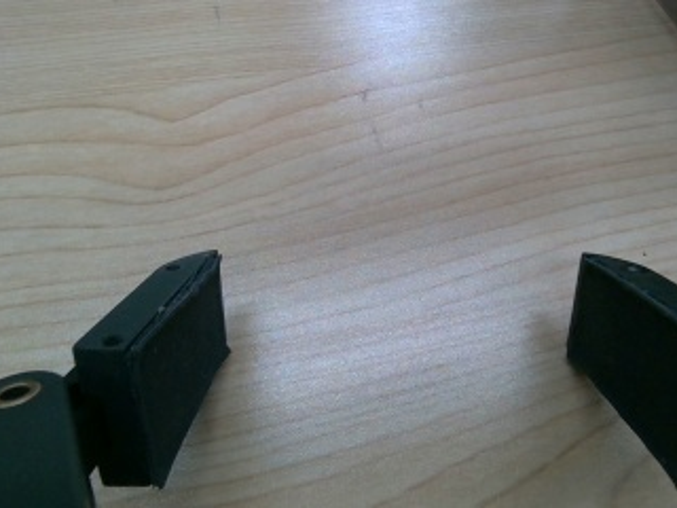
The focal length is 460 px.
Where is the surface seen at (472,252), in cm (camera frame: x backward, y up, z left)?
(-11.3, 0.0, -3.3)

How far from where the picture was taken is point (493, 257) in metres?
0.112

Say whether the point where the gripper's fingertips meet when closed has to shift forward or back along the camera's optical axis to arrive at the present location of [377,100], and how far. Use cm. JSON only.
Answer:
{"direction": "forward", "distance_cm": 2.5}

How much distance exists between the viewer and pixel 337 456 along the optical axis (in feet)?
0.304

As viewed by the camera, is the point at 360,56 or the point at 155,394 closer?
the point at 155,394

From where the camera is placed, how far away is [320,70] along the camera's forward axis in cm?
14.5

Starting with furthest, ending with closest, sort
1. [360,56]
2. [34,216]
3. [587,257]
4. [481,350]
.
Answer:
[360,56]
[34,216]
[481,350]
[587,257]

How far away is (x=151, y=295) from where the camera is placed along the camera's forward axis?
3.00 inches

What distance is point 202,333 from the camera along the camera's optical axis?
8.3cm

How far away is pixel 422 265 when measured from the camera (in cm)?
11.2

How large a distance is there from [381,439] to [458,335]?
0.093 ft

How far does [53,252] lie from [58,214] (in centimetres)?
1.1

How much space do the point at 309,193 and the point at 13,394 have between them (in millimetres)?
78

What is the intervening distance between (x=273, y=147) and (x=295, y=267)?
3.9 cm

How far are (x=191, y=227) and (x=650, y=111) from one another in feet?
0.450

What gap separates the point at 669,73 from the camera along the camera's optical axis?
141mm

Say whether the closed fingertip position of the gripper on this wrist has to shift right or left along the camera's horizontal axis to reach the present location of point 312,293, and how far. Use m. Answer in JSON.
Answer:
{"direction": "left", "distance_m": 0.021}

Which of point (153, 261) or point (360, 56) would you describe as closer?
point (153, 261)

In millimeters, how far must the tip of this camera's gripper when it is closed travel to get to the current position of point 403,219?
18

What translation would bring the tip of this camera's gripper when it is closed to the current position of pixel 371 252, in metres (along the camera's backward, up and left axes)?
(-0.001, 0.008, 0.006)

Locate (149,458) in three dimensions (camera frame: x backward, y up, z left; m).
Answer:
(-0.066, -0.029, 0.027)

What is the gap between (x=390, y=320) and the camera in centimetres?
10.6

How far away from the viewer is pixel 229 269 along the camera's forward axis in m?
0.113

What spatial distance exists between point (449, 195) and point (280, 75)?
0.067 meters

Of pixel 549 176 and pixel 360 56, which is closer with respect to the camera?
pixel 549 176

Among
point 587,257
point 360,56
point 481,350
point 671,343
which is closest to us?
point 671,343

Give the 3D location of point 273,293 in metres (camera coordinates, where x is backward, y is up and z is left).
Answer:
(-0.110, -0.009, 0.015)
